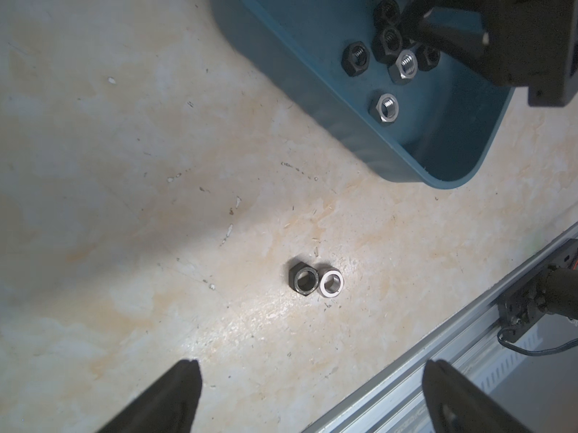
Q1. When the small black nut at (386, 47) is dragged toward the photo's centre, which side of it trails, right or left?
A: left
B: right
A1. B

Q2. To drop the small black nut at (386, 47) out of the shot soonest, which way should the camera pan, right or left?
A: right
B: left
A2. B

